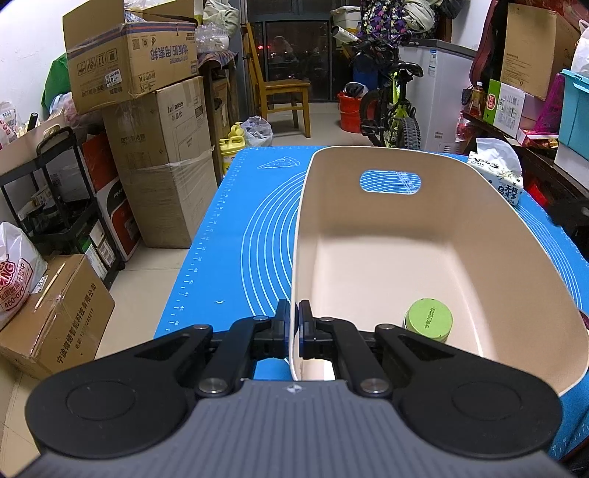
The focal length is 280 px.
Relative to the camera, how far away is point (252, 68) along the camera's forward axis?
1.70m

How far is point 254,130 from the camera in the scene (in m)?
1.65

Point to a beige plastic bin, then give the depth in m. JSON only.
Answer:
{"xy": [479, 206], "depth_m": 0.253}

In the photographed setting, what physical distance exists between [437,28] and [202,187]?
2.09 m

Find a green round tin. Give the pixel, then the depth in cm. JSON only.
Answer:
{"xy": [428, 319], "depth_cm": 22.4}

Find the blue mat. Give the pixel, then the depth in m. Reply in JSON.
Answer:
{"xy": [239, 235], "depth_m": 0.363}

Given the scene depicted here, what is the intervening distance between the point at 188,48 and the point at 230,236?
0.87 meters

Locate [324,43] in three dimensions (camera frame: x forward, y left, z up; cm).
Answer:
(242.5, -31.0, 213.6)

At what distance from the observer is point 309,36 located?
2367 millimetres

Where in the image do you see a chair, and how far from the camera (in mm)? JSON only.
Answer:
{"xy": [285, 84], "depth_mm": 1704}

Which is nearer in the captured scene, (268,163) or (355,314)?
(355,314)

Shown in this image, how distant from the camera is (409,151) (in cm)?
29.5

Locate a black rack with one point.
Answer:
(55, 206)

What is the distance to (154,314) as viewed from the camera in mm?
776

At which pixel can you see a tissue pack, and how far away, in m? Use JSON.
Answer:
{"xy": [497, 177], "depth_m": 0.409}

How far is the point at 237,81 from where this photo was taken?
1.84 meters

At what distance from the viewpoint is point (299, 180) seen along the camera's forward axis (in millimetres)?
479

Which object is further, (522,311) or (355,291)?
(355,291)

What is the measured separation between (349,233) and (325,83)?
2.98m

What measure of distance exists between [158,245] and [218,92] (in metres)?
0.88

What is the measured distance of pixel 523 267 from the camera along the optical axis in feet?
0.58

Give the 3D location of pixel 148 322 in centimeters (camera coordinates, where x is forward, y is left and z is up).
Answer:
(75.4, 46.6, -25.9)

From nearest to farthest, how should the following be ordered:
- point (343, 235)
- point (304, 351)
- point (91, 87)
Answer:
point (304, 351) → point (343, 235) → point (91, 87)
